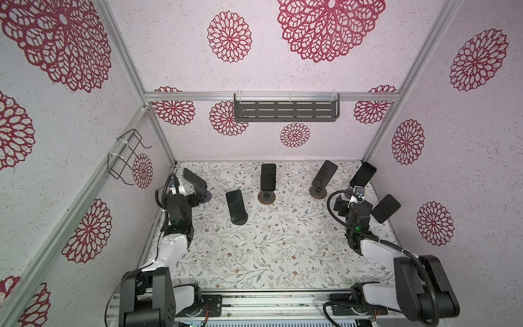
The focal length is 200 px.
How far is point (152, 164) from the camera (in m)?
1.060
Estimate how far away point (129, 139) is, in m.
0.819
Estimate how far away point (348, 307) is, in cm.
74.8
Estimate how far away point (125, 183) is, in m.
0.763
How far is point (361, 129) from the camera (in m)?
1.126
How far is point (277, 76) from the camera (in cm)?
90.0
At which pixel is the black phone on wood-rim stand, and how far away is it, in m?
(323, 178), 1.023 m
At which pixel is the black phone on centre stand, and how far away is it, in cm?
(267, 180), 99.8 cm
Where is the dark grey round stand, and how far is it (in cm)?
(240, 218), 93.3 cm
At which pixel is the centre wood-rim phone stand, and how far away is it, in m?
(265, 197), 1.063 m
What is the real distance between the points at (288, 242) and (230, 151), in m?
0.634
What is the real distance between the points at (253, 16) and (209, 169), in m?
0.758
